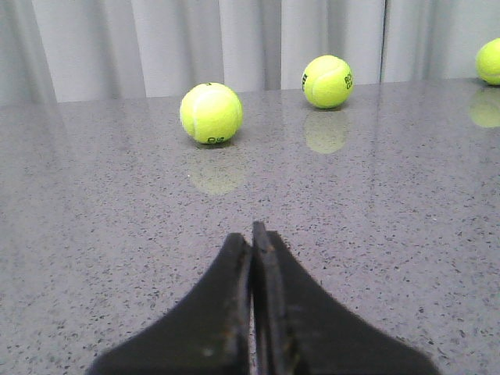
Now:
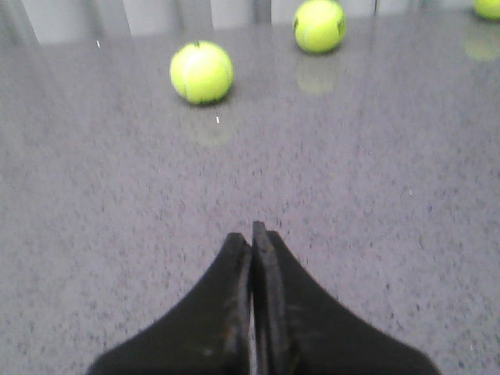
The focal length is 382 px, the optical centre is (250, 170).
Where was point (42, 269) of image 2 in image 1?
[13, 287]
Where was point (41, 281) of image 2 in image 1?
[9, 298]
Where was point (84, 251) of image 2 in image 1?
[64, 269]
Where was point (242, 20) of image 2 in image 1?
[253, 86]
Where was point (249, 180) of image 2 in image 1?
[255, 207]
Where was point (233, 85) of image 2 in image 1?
[242, 131]
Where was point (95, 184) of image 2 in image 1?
[89, 209]
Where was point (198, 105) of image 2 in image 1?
[205, 145]
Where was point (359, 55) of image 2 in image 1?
[368, 111]
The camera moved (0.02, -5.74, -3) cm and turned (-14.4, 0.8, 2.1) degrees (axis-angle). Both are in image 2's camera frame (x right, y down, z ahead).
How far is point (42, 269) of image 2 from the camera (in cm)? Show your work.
In image 1: (13, 287)
Lens distortion: small
Without the rotation = (13, 287) rotated by (14.4, -0.8, -2.1) degrees = (19, 196)
Parallax in y = 196 - 269 = -73 px
Pixels from centre = 196 - 170 = 26 px
Depth = (focal length × move down - pixels from centre × move ahead) / parallax = (382 × (-5.74) - 26 × (-3)) / (-73) = (-2192.68 - (-78)) / (-73) = -2114.68 / (-73) = 29.0 cm
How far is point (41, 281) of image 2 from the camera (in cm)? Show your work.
In image 1: (9, 298)
Lens distortion: small
Without the rotation = (9, 298) rotated by (14.4, -0.8, -2.1) degrees = (17, 206)
Parallax in y = 206 - 281 = -75 px
Pixels from centre = 206 - 170 = 36 px
Depth = (focal length × move down - pixels from centre × move ahead) / parallax = (382 × (-5.74) - 36 × (-3)) / (-75) = (-2192.68 - (-108)) / (-75) = -2084.68 / (-75) = 27.8 cm
